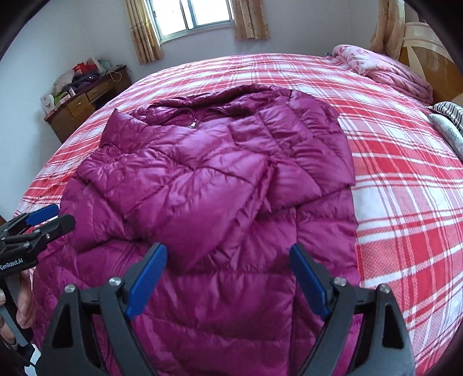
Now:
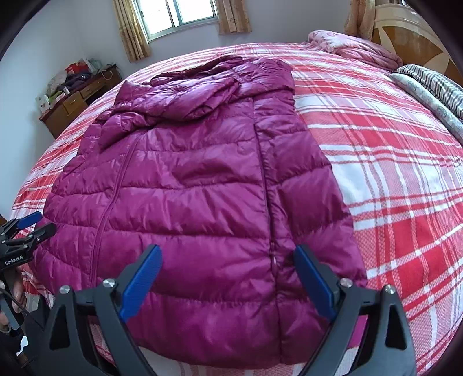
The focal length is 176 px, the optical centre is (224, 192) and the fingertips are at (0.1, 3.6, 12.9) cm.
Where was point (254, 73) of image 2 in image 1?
[297, 139]
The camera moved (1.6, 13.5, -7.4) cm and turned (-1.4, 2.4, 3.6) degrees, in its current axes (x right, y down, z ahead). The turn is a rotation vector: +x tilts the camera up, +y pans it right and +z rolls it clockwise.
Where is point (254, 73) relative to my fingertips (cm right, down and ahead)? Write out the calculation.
Match in image 1: (297, 139)
Lens distortion: too large to triangulate
Depth ≈ 24.4 cm
Right of the camera ≈ 5.1 cm
Down from the camera ≈ -20.0 cm
From the fingertips = (right, down, depth) - fingertips = (5.1, -20.0, 24.4) - (0.1, 3.6, 12.9) = (5.0, -23.6, 11.5) cm
Would the fingertips close on that exact spot? no
